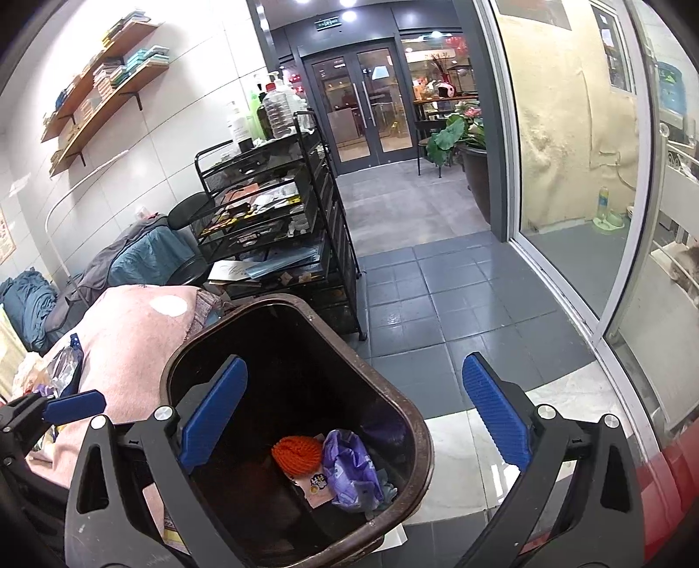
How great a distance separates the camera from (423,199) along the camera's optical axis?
2.39m

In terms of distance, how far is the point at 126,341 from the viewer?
0.25 metres

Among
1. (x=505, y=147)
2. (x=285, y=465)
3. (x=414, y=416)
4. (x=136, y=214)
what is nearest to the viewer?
(x=414, y=416)

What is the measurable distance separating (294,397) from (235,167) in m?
0.65

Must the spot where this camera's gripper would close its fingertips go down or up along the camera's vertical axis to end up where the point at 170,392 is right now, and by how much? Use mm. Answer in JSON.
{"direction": "down", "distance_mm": 88}

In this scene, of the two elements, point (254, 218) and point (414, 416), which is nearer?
point (414, 416)

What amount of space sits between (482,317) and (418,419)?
981mm

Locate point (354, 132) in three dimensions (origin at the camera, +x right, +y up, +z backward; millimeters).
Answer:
(-2, 2349, -3735)

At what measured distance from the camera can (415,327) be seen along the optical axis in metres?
1.09

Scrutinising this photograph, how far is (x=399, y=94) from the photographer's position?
3330 millimetres

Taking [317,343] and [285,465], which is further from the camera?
[285,465]

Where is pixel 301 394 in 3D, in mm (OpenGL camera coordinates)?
(-90, -188, -418)

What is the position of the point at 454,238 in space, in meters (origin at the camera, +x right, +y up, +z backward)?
(0.625, 0.278, -1.588)

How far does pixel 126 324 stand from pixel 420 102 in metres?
4.11

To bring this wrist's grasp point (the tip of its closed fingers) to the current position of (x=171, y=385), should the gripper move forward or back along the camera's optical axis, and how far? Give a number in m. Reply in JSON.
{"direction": "forward", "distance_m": 0.117}

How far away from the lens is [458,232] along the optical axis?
174.8 cm

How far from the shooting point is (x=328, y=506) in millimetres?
332

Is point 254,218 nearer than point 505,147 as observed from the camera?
Yes

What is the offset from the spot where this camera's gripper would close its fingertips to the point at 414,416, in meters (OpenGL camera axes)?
(0.042, -0.060, -0.046)

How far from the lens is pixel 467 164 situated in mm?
1632

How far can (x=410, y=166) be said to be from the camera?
139.00 inches

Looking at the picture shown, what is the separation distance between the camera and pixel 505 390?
7.7 centimetres

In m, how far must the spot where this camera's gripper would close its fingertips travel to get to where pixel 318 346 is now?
0.18

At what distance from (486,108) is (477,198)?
84.6 centimetres

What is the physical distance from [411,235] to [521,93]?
123.0 cm

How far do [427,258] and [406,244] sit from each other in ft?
1.09

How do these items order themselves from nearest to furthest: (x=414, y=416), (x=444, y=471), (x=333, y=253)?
(x=414, y=416)
(x=444, y=471)
(x=333, y=253)
